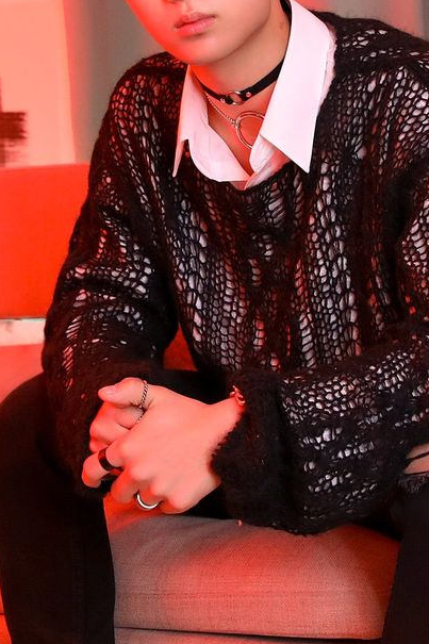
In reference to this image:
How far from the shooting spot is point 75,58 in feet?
8.66

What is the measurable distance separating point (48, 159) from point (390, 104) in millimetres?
1656

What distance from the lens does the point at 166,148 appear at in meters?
1.46

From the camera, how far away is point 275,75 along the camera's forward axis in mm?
1325

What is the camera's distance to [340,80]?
130cm

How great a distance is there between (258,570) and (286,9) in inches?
25.0

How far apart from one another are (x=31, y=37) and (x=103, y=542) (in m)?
1.75

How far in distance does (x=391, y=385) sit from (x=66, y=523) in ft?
1.33

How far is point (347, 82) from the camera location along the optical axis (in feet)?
4.27

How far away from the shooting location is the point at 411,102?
124cm

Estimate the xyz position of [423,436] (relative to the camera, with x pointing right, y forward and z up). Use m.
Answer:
(0.20, 1.13, -0.11)

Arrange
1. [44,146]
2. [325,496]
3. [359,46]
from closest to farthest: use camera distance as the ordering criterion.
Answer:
[325,496] < [359,46] < [44,146]

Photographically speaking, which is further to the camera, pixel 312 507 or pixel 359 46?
pixel 359 46

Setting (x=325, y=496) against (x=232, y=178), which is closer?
(x=325, y=496)

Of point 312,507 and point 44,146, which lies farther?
point 44,146

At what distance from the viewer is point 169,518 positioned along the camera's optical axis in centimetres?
143

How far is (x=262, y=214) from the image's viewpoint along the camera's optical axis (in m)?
1.34

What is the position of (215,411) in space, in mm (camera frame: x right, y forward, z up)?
(1, 1138, -86)

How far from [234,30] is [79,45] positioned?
4.76ft

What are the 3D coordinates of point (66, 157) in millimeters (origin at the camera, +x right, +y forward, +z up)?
(-346, 2794, 386)

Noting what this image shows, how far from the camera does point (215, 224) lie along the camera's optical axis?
4.59 ft

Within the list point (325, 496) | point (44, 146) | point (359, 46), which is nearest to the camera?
point (325, 496)

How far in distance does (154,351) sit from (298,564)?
0.34m
